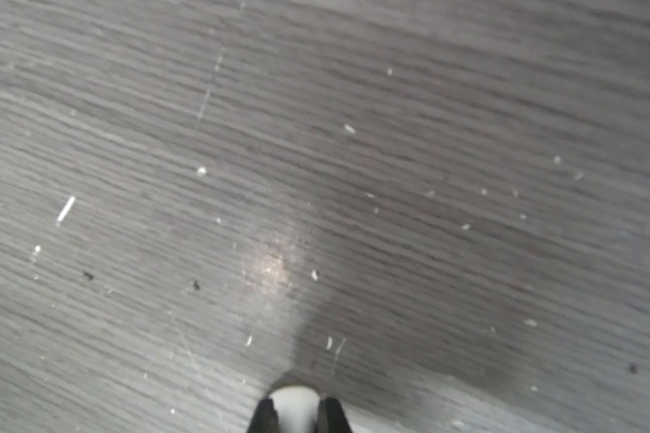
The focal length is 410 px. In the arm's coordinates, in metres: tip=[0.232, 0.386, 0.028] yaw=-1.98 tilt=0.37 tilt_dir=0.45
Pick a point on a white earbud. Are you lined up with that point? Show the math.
White earbud: at (296, 426)
Going straight down, the gripper lands at: (302, 400)
Error right in the image ≈ 0.000 m
Error up in the image ≈ -0.003 m
Image right, in the arm's axes = (cos(yaw), sin(yaw)) = (cos(-1.98), sin(-1.98)) = (-0.398, -0.917)
Image up, in the arm's axes = (-sin(yaw), cos(yaw)) = (0.917, -0.398)
Move = error right * image right + error up * image up = 0.000 * (-0.398, -0.917) + (-0.003) * (0.917, -0.398) = (-0.003, 0.001) m
New position = tip + move = (0.232, 0.386) + (-0.003, 0.001) = (0.229, 0.387) m
Distance to move = sqrt((-0.003)^2 + 0.001^2) = 0.003 m
Lined up (within 0.02 m)? 0.003 < 0.02, so yes
